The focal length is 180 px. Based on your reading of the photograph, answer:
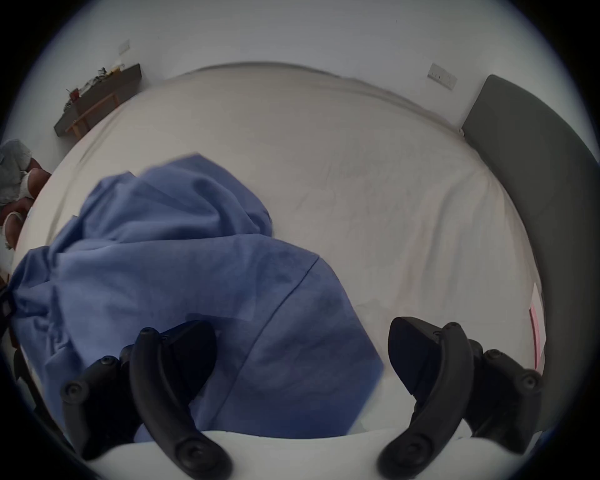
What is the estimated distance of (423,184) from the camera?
22.5 centimetres

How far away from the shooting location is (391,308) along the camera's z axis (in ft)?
0.429

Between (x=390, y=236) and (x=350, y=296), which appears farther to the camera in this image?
(x=390, y=236)

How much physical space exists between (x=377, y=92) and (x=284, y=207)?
2.607 feet

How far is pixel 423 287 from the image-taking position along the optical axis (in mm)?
143

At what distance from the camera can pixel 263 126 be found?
0.247 m

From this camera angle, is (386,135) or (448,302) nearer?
(448,302)

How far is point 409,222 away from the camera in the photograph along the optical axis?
0.593ft

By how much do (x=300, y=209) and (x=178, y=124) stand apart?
31.6 cm

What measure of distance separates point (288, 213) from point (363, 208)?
0.265 feet

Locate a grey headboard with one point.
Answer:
[536,194]

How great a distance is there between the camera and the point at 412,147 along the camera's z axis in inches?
11.33

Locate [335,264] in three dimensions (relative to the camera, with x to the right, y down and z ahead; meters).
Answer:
(0.030, 0.020, 0.146)

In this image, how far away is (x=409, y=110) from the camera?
47.6cm

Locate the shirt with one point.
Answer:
(168, 276)

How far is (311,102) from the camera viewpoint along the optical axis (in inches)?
12.90

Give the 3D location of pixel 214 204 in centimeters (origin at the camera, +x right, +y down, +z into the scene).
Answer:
(-6.5, -2.7, 12.5)

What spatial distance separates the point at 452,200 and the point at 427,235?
13.0 centimetres
